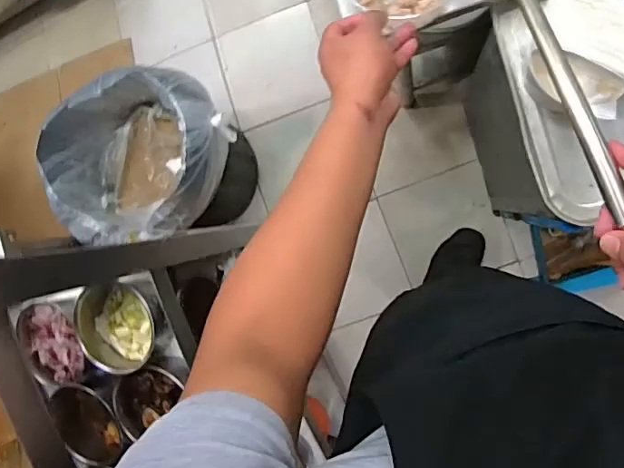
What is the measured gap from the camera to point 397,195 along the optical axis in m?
1.53

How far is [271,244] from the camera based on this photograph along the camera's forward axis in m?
0.47

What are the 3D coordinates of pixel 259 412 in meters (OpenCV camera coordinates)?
(-0.037, 0.115, 0.345)

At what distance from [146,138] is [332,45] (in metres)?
0.87

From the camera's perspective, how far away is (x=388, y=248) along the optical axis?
153.3 cm

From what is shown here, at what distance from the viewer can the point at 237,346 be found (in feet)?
1.41

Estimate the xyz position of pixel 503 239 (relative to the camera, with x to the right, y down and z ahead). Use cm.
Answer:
(50.6, 2.3, 143.7)

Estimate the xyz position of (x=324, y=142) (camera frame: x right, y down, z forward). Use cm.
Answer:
(1.1, -8.1, 49.4)

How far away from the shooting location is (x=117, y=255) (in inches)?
27.75

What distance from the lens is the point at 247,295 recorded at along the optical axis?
449 millimetres

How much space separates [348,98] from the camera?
19.68 inches

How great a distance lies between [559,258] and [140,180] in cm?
98.0

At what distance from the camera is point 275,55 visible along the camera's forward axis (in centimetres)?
156.6

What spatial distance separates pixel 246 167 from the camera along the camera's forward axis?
1.54 metres
